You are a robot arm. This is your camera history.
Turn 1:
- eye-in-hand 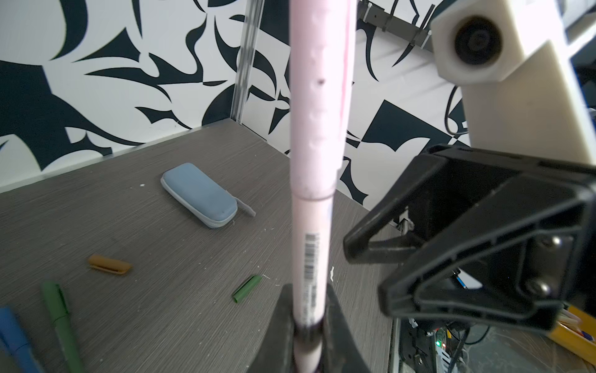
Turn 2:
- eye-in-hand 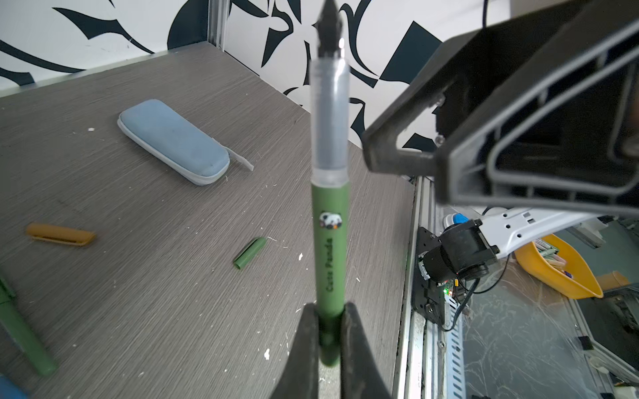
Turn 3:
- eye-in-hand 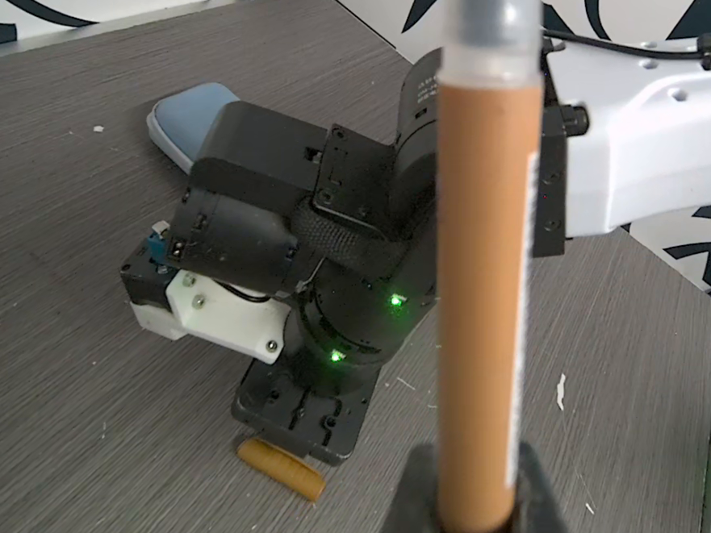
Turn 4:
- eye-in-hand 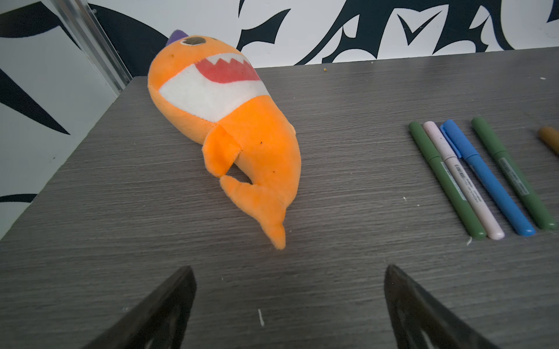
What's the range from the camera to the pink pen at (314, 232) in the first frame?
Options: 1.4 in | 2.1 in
2.1 in

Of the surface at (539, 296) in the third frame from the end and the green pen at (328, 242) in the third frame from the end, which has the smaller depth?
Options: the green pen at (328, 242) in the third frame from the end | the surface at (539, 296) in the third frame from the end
the green pen at (328, 242) in the third frame from the end

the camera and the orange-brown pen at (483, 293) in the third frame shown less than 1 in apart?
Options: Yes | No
No

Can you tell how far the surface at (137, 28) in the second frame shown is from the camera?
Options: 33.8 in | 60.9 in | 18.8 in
18.8 in

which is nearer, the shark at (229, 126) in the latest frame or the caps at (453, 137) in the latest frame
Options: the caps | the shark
the shark

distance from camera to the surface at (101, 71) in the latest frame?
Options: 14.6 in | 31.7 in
14.6 in

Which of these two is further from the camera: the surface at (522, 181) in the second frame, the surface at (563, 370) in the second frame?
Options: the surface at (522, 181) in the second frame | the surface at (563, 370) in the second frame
the surface at (563, 370) in the second frame

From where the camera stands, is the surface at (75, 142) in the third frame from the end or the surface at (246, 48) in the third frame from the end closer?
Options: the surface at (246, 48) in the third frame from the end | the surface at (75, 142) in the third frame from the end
the surface at (75, 142) in the third frame from the end

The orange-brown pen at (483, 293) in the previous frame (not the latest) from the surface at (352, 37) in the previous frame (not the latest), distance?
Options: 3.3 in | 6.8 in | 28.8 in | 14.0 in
28.8 in

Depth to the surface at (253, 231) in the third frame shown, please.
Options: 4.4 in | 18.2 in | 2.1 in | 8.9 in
8.9 in

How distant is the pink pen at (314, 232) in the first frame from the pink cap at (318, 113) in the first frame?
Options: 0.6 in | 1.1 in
1.1 in

